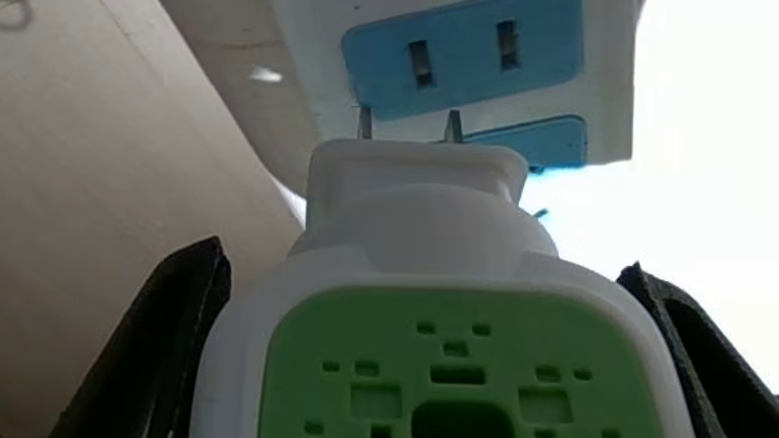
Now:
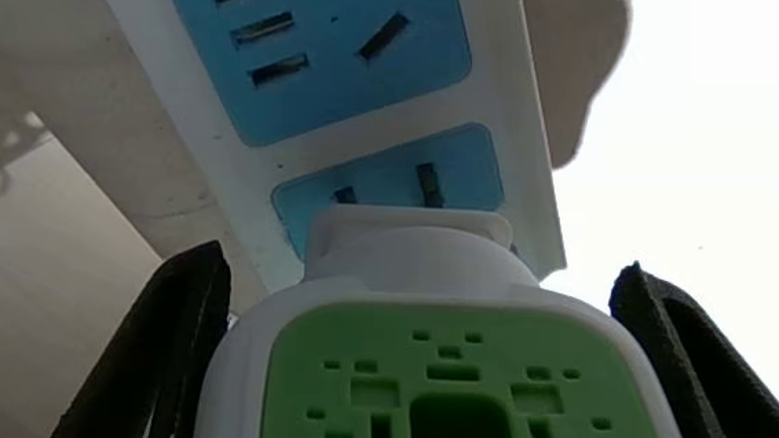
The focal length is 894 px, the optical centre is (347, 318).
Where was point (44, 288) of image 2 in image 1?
[50, 137]
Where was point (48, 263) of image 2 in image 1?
[57, 112]
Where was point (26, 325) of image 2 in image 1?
[29, 174]
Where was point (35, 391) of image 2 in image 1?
[32, 242]
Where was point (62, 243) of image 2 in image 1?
[73, 91]
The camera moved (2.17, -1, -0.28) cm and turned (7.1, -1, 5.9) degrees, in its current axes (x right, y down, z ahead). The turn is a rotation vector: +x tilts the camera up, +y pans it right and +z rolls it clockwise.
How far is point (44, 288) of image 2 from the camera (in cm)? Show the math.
Same point in image 1: (50, 137)
Lens distortion: small
Without the rotation = (50, 137) rotated by (-7.1, 1, -5.9) degrees = (60, 280)
Shift in x = 60 - 44 = 16 px
Pixels from centre = 60 - 347 = -287 px
Depth = (focal length * move right - pixels from centre * move ahead) / shift = (894 * 2.17 - (-287) * (-0.28)) / 16 = (1939.98 - 80.36) / 16 = 1859.62 / 16 = 116.2 cm
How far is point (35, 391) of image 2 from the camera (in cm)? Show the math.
Same point in image 1: (32, 242)
Lens distortion: small
Without the rotation = (32, 242) rotated by (-7.1, 1, -5.9) degrees = (49, 385)
Shift in x = 49 - 35 = 14 px
Pixels from centre = 49 - 347 = -298 px
Depth = (focal length * move right - pixels from centre * move ahead) / shift = (894 * 2.17 - (-298) * (-0.28)) / 14 = (1939.98 - 83.44) / 14 = 1856.54 / 14 = 132.6 cm
